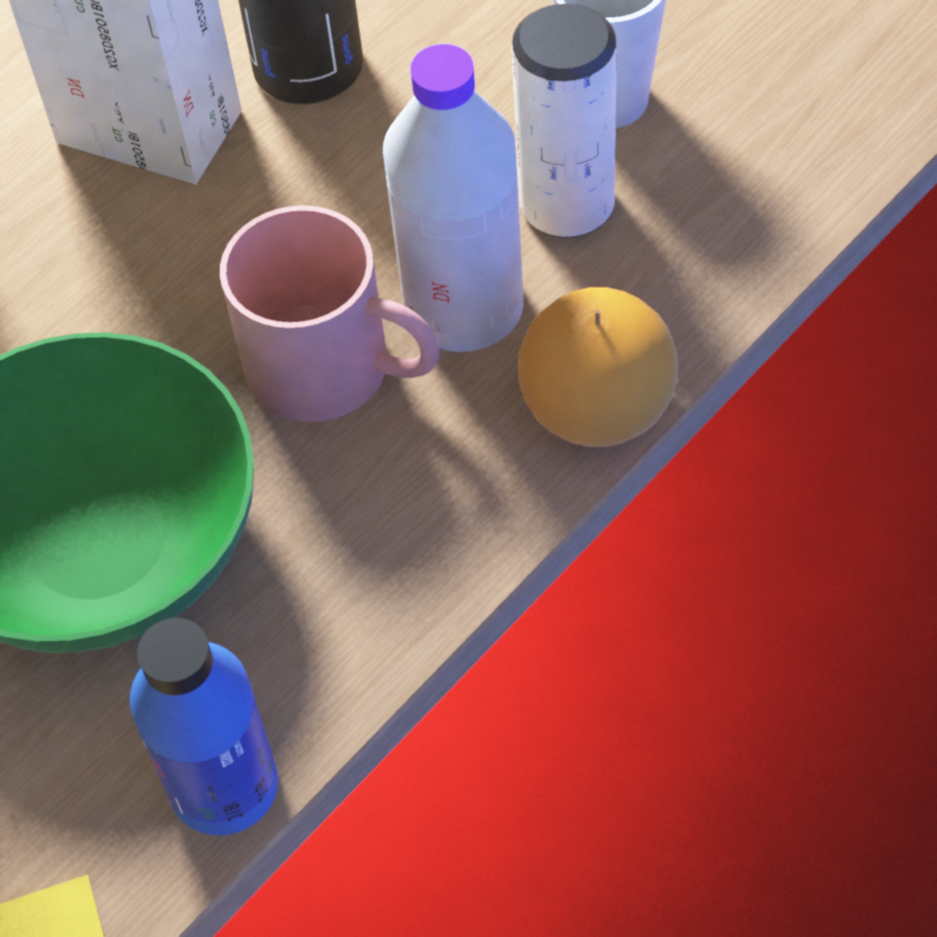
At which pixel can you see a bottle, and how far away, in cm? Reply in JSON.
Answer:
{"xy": [455, 204], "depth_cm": 100.9}

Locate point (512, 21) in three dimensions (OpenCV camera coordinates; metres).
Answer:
(0.026, -0.268, 1.241)

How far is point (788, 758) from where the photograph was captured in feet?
5.646

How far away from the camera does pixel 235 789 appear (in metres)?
0.936

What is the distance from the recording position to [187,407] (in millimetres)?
1064

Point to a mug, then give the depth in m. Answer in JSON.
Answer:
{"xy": [309, 285], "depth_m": 1.115}

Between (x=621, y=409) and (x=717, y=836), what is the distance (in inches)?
29.57

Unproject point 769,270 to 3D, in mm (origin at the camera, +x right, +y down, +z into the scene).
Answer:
(165, -108, 1131)

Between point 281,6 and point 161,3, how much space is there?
0.288 ft

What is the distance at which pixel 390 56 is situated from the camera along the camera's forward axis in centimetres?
123.1

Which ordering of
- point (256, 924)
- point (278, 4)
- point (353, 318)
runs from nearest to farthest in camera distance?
point (353, 318) → point (278, 4) → point (256, 924)

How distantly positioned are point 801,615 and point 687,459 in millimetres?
186

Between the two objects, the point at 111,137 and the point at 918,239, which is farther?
the point at 918,239

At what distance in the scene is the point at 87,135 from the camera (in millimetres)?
1188

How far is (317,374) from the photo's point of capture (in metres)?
1.058

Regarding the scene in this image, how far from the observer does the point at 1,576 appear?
1.044m

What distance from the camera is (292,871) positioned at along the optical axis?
1691 millimetres

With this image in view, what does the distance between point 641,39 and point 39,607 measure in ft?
1.450

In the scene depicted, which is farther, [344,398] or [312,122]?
[312,122]
